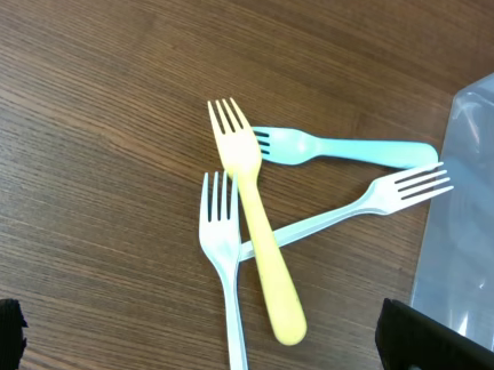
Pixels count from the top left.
Of the yellow utensil handle at (288, 323) and the white fork at (388, 196), the one with less distance to the fingertips is the yellow utensil handle.
